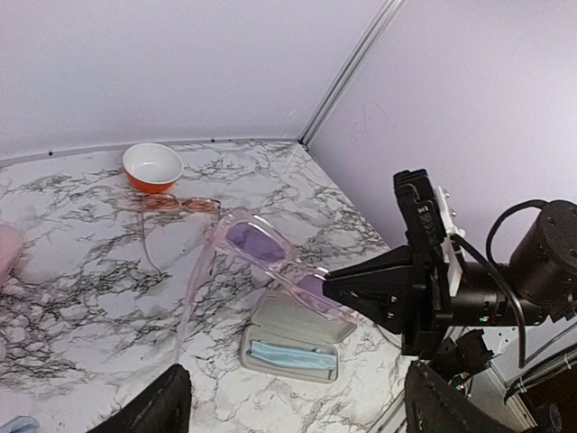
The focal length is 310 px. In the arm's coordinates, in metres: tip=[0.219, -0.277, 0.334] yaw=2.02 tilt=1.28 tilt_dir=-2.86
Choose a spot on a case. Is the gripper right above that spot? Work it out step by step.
Case: pixel (281, 322)
Going straight down, the gripper lands: below the image
Offset right in the image: about 0.131 m
Offset up in the image: about 0.192 m
Image right, in the arm's axes = (cos(yaw), sin(yaw)) = (cos(2.02), sin(2.02)) = (-0.434, 0.901)
Image up, in the arm's axes = (-sin(yaw), cos(yaw)) = (-0.901, -0.434)
Move = offset right * image right + offset up * image up = 0.131 * (-0.434, 0.901) + 0.192 * (-0.901, -0.434) = (-0.230, 0.035) m
New position = tip + move = (0.219, -0.277) + (-0.230, 0.035) = (-0.011, -0.242) m
Length of the move = sqrt((-0.230)^2 + 0.035^2) = 0.233 m
Lined up (within 0.02 m)? 0.233 >= 0.02, so no
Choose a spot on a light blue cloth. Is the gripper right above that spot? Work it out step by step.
Light blue cloth: pixel (283, 356)
Going straight down, the gripper lands: below the image
Offset right in the image: about 0.145 m
Offset up in the image: about 0.143 m
Image right, in the arm's axes = (cos(yaw), sin(yaw)) = (cos(2.02), sin(2.02)) = (-0.434, 0.901)
Image up, in the arm's axes = (-sin(yaw), cos(yaw)) = (-0.901, -0.434)
Move = offset right * image right + offset up * image up = 0.145 * (-0.434, 0.901) + 0.143 * (-0.901, -0.434) = (-0.192, 0.069) m
New position = tip + move = (0.219, -0.277) + (-0.192, 0.069) = (0.027, -0.208) m
Length of the move = sqrt((-0.192)^2 + 0.069^2) = 0.204 m
Lined up (within 0.02 m)? 0.204 >= 0.02, so no
